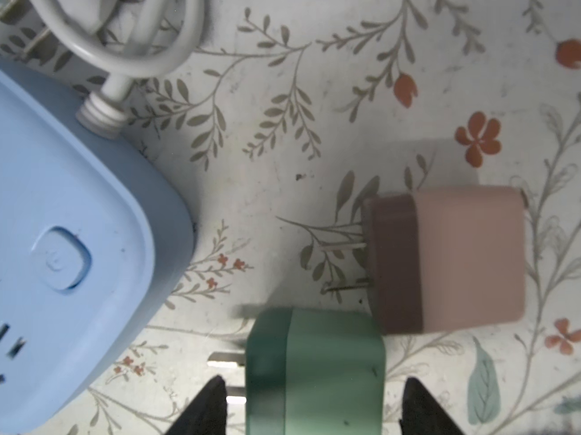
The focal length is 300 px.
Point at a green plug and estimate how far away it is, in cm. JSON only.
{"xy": [315, 393], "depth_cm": 9.5}
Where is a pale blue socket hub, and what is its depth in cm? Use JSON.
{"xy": [19, 240], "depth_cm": 8.9}
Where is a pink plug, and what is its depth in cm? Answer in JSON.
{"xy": [448, 259], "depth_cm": 8.7}
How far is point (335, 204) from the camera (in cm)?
11.3
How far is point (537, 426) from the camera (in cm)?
12.1
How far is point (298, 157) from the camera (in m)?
0.112
